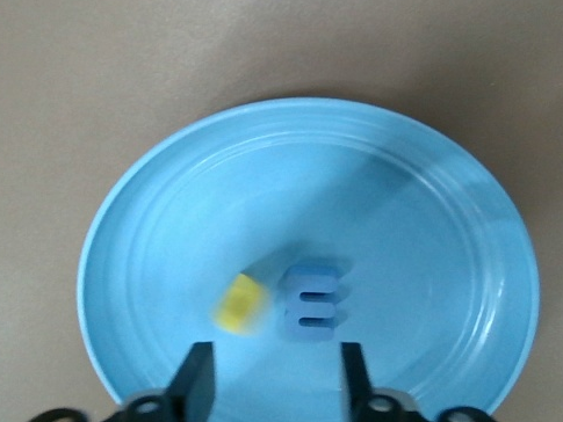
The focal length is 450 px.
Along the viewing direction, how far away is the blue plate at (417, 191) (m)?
About 0.184 m
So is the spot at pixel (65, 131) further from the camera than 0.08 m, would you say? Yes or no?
Yes
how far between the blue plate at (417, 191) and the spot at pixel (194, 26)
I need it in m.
About 0.112 m
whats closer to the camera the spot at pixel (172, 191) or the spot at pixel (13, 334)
The spot at pixel (172, 191)
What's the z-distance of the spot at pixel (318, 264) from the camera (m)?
About 0.205 m
